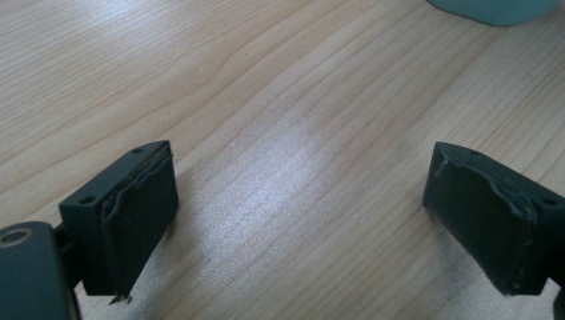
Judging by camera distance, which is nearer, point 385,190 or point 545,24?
point 385,190

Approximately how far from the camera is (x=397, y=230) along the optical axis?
0.320 feet

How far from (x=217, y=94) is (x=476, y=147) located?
105 millimetres

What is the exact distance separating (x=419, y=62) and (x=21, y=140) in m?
0.165

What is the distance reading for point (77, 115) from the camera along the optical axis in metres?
0.113

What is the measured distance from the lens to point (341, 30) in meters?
0.135

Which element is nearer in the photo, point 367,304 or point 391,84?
point 367,304

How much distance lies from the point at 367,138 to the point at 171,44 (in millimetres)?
95

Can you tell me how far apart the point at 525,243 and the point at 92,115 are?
0.444 ft

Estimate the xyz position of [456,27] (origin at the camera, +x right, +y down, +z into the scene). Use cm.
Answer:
(8.4, -6.3, 13.7)

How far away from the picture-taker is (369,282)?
9.1cm

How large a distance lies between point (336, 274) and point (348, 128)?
0.054m

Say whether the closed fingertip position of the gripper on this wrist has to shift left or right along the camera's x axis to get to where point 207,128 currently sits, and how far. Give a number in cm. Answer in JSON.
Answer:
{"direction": "left", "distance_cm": 3.9}

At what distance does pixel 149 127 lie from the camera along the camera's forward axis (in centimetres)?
11.2

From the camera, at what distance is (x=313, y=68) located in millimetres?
125

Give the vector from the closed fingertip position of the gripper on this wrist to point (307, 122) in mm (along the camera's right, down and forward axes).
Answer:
(0, -21, 2)

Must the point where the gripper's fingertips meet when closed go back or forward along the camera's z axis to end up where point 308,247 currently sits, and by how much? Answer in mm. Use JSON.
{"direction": "back", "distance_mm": 18}

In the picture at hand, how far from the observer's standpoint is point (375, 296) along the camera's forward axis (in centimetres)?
8.9

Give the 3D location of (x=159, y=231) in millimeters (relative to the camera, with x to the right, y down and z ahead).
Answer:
(-29, 17, 70)

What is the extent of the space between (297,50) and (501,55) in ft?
0.307

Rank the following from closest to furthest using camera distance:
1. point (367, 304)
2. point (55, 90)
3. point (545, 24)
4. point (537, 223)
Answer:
point (537, 223) < point (367, 304) < point (55, 90) < point (545, 24)

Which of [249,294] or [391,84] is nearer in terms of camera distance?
[249,294]

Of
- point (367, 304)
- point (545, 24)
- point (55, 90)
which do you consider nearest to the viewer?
point (367, 304)

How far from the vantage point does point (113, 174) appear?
0.060 m

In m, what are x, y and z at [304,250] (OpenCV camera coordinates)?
(0.008, 0.030, 0.094)

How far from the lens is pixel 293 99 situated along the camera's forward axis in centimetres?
11.8

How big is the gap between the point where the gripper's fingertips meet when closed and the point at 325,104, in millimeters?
30
